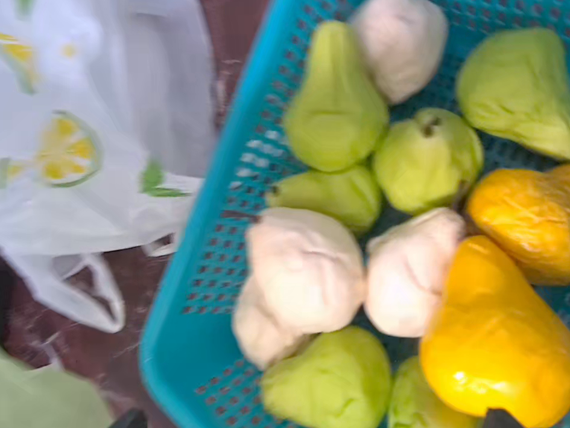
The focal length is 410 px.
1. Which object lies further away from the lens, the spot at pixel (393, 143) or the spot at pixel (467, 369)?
the spot at pixel (393, 143)
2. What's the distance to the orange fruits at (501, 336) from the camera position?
188 mm
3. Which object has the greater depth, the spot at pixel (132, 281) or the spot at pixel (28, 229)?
the spot at pixel (132, 281)
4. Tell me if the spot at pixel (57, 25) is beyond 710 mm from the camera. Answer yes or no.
no
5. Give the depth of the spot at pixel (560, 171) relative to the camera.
241 mm
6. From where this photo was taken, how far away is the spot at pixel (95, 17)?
340 mm
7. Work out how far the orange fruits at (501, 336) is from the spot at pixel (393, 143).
127 mm
